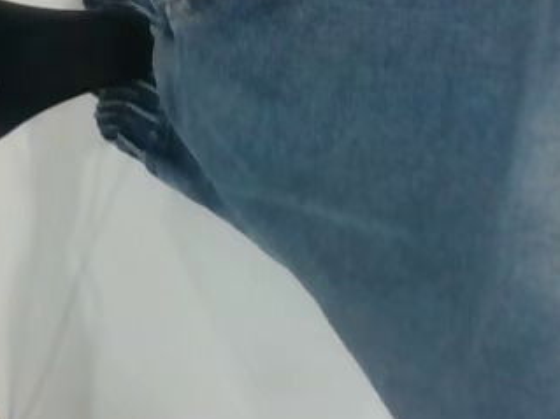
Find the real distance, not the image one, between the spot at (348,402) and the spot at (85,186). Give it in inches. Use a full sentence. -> Going straight from the spot at (348,402) to the spot at (85,186) covers 8.8 inches.
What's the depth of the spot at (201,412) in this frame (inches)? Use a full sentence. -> The spot at (201,412) has a depth from the camera of 18.1 inches.
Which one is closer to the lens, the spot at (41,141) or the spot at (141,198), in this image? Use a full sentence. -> Comparing the spot at (41,141) and the spot at (141,198), the smaller distance from the camera belongs to the spot at (141,198).
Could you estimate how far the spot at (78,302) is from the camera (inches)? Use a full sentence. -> The spot at (78,302) appears at a camera distance of 22.1 inches.
